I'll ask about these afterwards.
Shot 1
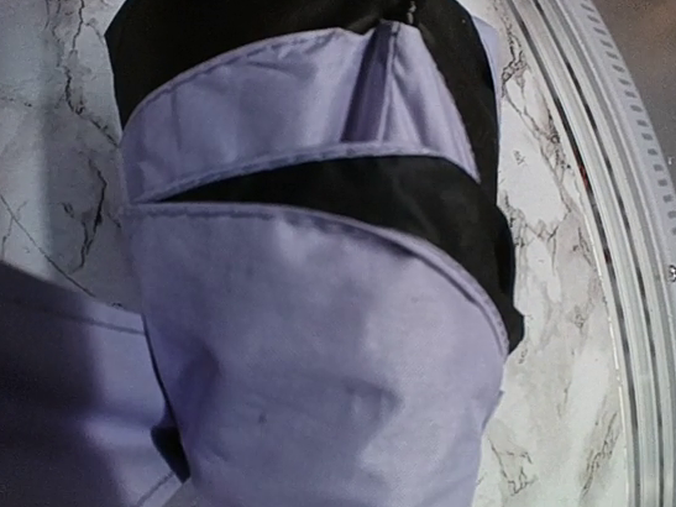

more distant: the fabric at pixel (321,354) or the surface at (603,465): The surface at (603,465)
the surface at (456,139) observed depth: 2.1 inches
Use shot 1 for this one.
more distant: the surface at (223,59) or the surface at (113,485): The surface at (113,485)
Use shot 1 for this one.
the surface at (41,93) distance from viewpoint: 4.1 inches
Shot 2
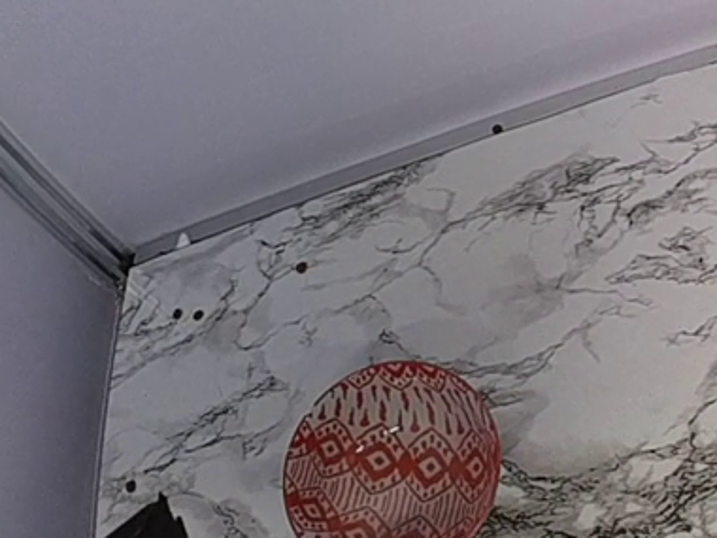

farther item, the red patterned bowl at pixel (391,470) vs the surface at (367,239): The surface at (367,239)
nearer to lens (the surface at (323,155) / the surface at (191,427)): The surface at (191,427)
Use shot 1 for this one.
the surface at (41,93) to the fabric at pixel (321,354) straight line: 5.0 inches
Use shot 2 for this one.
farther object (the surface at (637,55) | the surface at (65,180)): The surface at (65,180)
